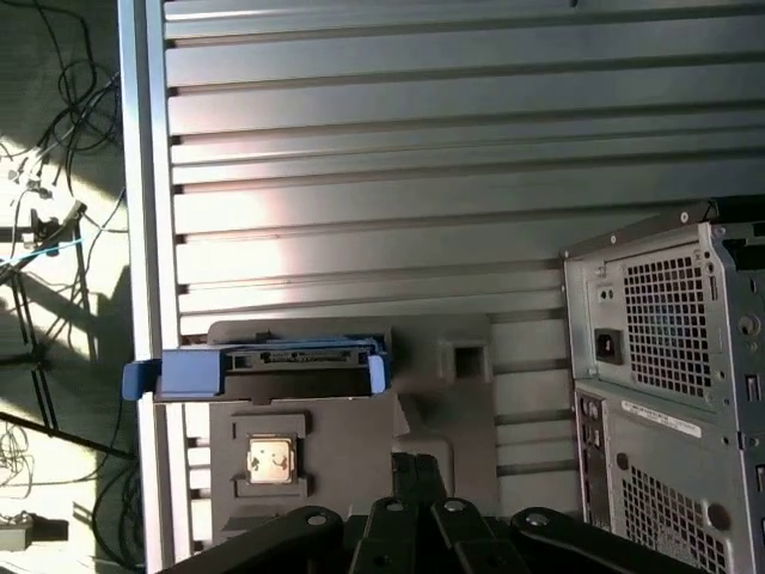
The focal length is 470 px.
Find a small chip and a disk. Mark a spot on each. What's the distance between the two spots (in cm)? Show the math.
Small chip: pixel (271, 460), depth ≈ 34.6 cm
Disk: pixel (273, 359), depth ≈ 21.6 cm
Offset across the image ≈ 9.8 cm
Depth offset = 34.6 - 21.6 = 13.0 cm
Total distance = sqrt(offset across the image^2 + depth offset^2) = sqrt(9.8^2 + 13.0^2) = 16.3 cm
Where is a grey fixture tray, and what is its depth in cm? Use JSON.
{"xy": [454, 407], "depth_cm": 36.6}
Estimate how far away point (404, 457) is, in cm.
15.2
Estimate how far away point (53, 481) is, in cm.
118.7
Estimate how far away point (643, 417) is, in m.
0.27
